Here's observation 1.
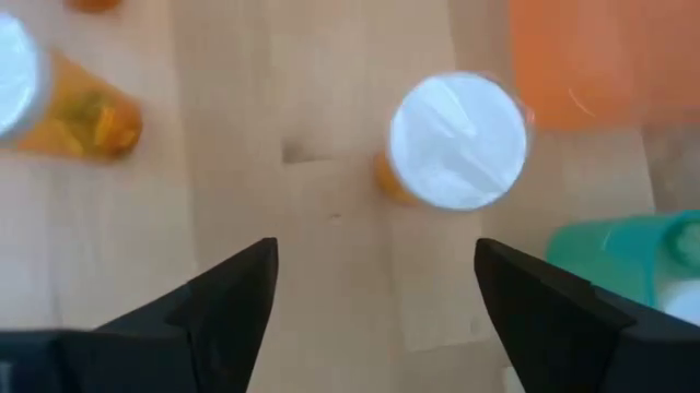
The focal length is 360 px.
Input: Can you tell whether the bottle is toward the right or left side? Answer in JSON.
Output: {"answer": "left"}
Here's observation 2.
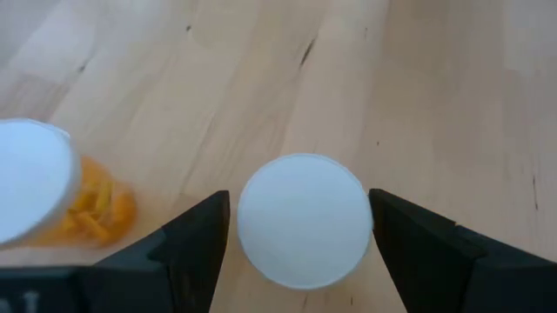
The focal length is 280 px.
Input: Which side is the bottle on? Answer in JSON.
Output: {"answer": "left"}
